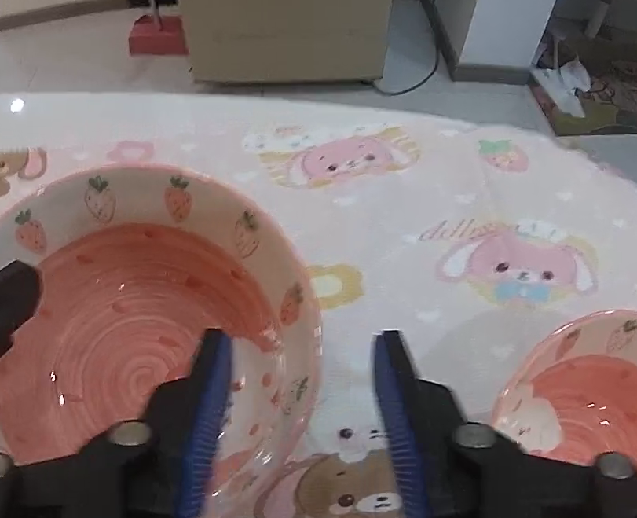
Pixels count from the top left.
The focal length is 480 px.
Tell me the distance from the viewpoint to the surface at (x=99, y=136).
260 millimeters

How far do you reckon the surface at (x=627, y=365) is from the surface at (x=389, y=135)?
176 millimeters

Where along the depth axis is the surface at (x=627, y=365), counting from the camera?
164 millimeters

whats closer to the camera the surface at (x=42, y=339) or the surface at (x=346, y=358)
the surface at (x=42, y=339)

